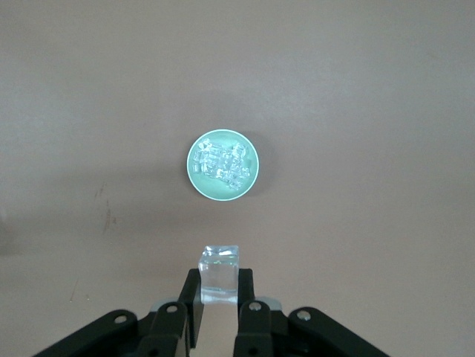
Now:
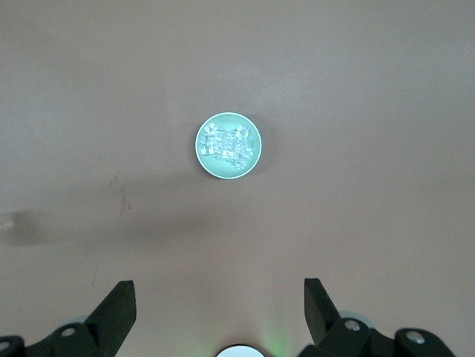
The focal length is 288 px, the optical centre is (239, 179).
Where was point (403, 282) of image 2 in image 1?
[405, 322]
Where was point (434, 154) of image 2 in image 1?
[449, 186]
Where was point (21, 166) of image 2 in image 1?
[2, 171]
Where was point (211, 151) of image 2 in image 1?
[204, 169]
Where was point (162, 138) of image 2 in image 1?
[152, 151]
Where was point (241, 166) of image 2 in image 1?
[236, 188]
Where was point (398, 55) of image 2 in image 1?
[416, 77]
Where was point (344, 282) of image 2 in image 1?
[340, 317]
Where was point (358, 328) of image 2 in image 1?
on the gripper
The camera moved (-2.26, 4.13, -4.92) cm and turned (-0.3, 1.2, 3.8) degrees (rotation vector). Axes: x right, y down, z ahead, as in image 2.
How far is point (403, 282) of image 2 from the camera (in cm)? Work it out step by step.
In image 1: (405, 322)
Lens distortion: small
Without the rotation = (405, 322) rotated by (0.3, -1.2, -3.8) degrees = (406, 307)
Parallax in y = 307 - 282 = 25 px
Pixels from centre = 307 - 179 = 128 px
Depth = (focal length × move down - pixels from centre × move ahead) / parallax = (288 × 4.13 - 128 × (-4.92)) / 25 = (1189.44 - (-629.76)) / 25 = 1819.2 / 25 = 72.8 cm
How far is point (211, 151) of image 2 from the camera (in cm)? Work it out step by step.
In image 1: (204, 169)
Lens distortion: small
Without the rotation = (204, 169) rotated by (0.3, -1.2, -3.8) degrees = (197, 170)
Parallax in y = 170 - 151 = 19 px
Pixels from centre = 170 - 179 = -9 px
Depth = (focal length × move down - pixels from centre × move ahead) / parallax = (288 × 4.13 - (-9) × (-4.92)) / 19 = (1189.44 - 44.28) / 19 = 1145.16 / 19 = 60.3 cm
